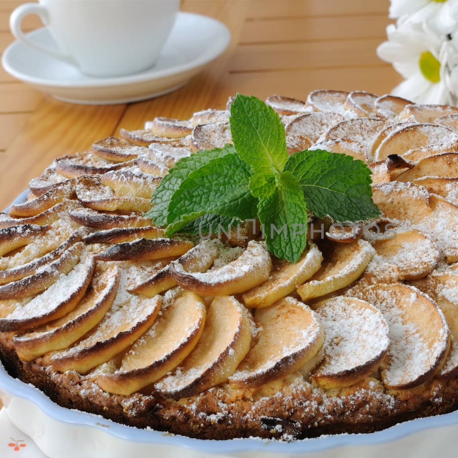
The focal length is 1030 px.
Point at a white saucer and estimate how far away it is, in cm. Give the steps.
Position in the image: (126, 89)
Endpoints: (10, 74), (227, 45)
Apparent span = sqrt((227 - 10)^2 + (74 - 45)^2) = 219 px
Actual span ≈ 14.0 cm
Distance = focal length * actual span / apparent span = 1030 * 14.0 / 219 = 65.8 cm
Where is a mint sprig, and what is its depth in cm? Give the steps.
Position in the image: (262, 184)
Endpoints: (159, 184), (370, 184)
Apparent span = 370 - 159 = 211 px
Actual span ≈ 8.2 cm
Distance = focal length * actual span / apparent span = 1030 * 8.2 / 211 = 40.0 cm
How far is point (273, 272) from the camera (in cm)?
39.6
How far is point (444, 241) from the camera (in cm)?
40.6
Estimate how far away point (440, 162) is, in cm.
43.6
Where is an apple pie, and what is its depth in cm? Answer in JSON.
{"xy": [311, 317], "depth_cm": 37.6}
